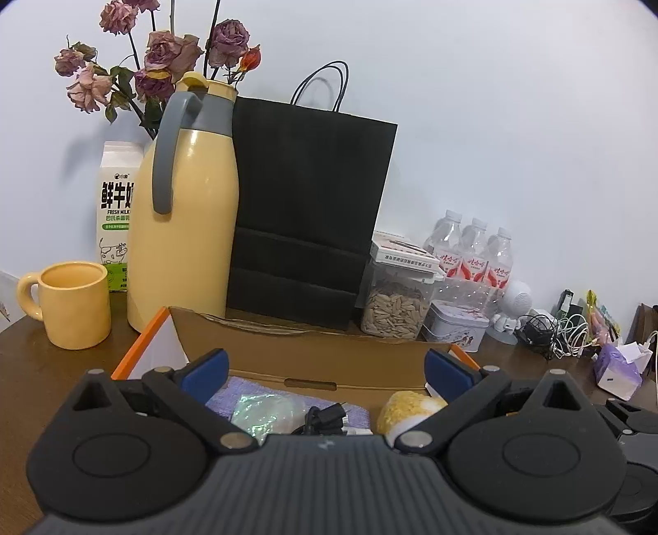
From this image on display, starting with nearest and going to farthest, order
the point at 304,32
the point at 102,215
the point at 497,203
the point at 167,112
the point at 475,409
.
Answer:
the point at 475,409 < the point at 167,112 < the point at 102,215 < the point at 304,32 < the point at 497,203

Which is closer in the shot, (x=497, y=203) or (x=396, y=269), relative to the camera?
(x=396, y=269)

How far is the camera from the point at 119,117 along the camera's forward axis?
472 mm

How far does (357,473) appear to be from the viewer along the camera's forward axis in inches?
1.95

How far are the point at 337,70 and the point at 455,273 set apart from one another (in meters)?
0.434

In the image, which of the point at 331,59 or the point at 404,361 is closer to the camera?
the point at 404,361

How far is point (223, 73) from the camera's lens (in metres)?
0.355

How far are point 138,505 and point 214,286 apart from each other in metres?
0.339

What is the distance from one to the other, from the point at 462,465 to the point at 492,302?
0.603 metres

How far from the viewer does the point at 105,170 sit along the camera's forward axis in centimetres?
33.7

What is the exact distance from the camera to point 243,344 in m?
0.299

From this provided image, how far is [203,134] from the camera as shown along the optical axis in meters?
0.294

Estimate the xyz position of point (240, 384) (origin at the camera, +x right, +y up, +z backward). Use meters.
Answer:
(-0.086, -0.109, -0.285)

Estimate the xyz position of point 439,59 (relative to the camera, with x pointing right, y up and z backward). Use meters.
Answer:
(0.221, 0.421, -0.463)

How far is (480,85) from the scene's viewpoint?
478mm

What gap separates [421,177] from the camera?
1.760 ft

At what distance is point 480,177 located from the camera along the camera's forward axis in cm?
53.7

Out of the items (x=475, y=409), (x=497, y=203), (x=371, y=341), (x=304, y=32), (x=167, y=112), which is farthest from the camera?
(x=497, y=203)

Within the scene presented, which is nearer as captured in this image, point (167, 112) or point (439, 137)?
point (167, 112)

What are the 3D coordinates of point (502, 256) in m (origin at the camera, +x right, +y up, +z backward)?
(0.353, 0.037, -0.546)

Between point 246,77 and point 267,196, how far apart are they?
10.12 inches

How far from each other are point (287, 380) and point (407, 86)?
531 mm

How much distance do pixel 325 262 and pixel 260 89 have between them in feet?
1.120
